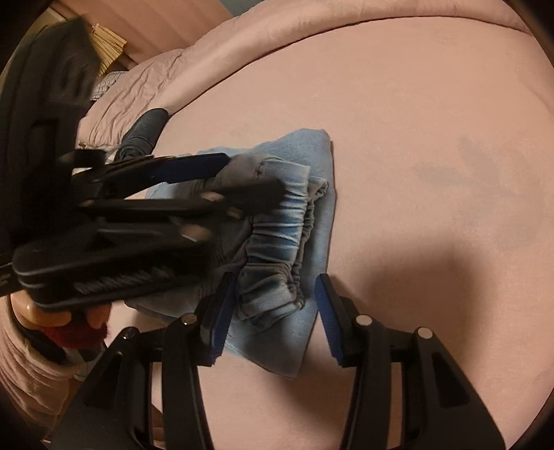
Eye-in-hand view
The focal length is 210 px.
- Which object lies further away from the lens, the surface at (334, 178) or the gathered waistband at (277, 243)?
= surface at (334, 178)
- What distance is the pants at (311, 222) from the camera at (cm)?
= 13.4
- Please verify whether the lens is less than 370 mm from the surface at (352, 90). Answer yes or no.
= Yes.
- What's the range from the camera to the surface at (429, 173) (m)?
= 0.115
